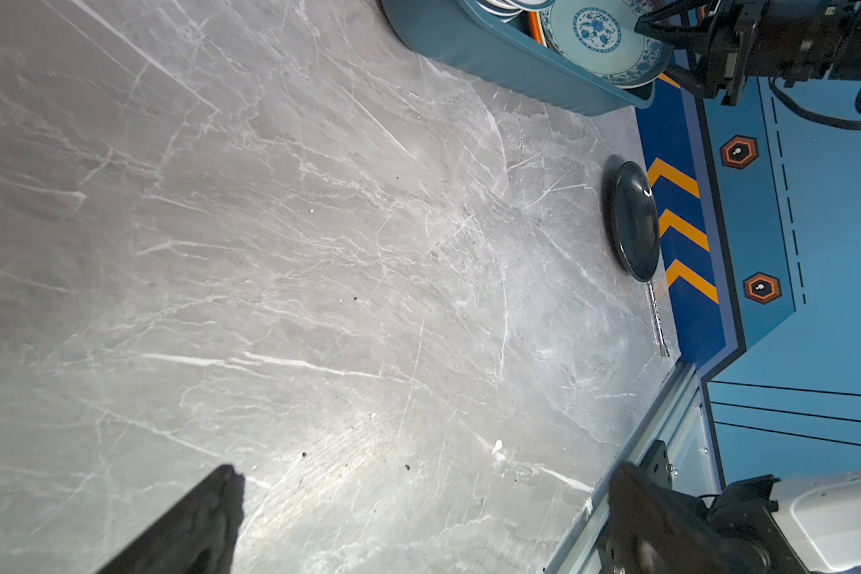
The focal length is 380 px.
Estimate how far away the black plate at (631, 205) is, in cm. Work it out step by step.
Actual size ≈ 14.6 cm
Edge pixels: (626, 162), (638, 279)
Size in the image = √((638 - 626)² + (279 - 162)²) = 118 px
Distance = focal length · actual size / size in the image = 380 · 14.6 / 118 = 47.0 cm
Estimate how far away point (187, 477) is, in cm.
17.2
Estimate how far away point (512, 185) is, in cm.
35.6
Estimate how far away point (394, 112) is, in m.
0.270
